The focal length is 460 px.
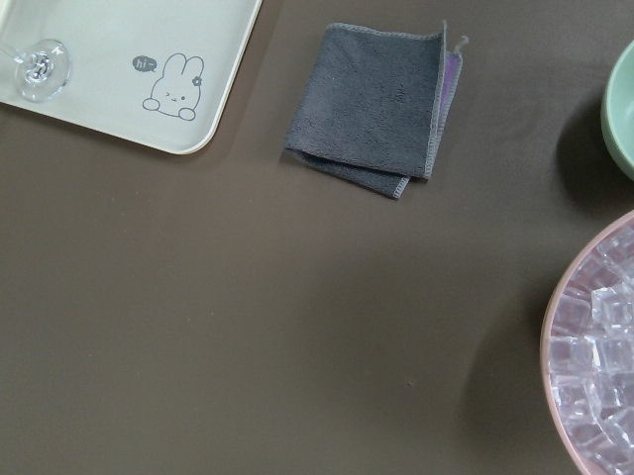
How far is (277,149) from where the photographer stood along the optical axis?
0.41 metres

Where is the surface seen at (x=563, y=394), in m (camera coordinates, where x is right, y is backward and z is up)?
(0.138, -0.258, -0.089)

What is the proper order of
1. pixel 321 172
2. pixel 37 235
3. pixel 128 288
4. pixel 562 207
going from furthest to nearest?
pixel 37 235, pixel 128 288, pixel 321 172, pixel 562 207

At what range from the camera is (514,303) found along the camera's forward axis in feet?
1.15

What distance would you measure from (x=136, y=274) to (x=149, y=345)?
67 mm

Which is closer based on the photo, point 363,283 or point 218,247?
point 363,283

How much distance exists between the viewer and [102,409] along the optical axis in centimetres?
41.4

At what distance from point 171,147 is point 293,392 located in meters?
0.25

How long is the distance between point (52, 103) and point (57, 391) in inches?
11.32

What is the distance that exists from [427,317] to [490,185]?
117mm

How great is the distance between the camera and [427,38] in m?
0.39

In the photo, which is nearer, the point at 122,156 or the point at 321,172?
the point at 321,172

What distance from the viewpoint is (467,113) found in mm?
378

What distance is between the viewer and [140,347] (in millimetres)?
414

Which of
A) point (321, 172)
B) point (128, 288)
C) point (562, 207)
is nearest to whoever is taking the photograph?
point (562, 207)

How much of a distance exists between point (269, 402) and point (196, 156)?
230mm

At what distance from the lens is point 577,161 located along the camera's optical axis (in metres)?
0.35

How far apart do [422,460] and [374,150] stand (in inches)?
9.73

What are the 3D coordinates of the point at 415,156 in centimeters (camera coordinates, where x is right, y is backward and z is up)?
(7.9, -37.2, 6.4)

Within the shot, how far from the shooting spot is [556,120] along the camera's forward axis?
14.25 inches

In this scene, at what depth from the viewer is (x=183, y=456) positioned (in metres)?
0.39

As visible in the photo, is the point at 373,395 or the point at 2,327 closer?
the point at 373,395

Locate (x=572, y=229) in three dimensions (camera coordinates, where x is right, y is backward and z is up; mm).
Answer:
(194, -349, 5)
